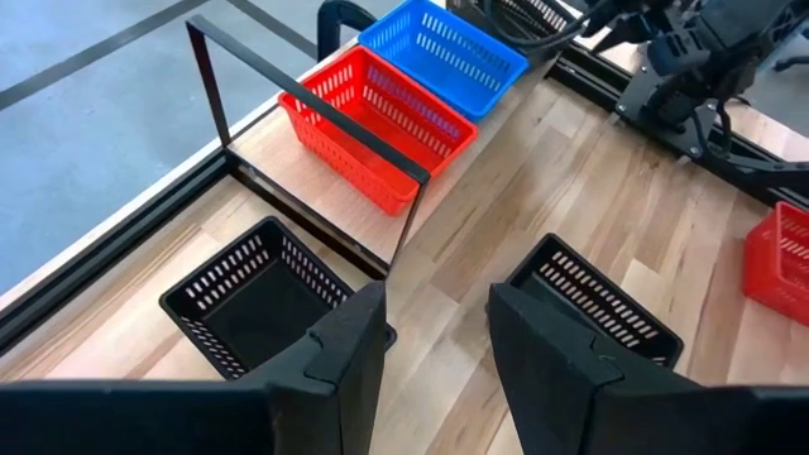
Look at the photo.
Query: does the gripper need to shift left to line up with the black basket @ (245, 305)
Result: yep
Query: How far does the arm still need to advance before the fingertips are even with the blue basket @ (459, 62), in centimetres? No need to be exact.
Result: ~43 centimetres
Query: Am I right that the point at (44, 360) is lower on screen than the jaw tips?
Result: yep
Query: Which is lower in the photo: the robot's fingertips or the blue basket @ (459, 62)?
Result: the robot's fingertips
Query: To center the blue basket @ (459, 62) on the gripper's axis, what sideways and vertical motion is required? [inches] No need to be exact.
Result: 2 inches to the right; 3 inches up
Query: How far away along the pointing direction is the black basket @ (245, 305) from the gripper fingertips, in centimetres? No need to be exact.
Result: ~23 centimetres
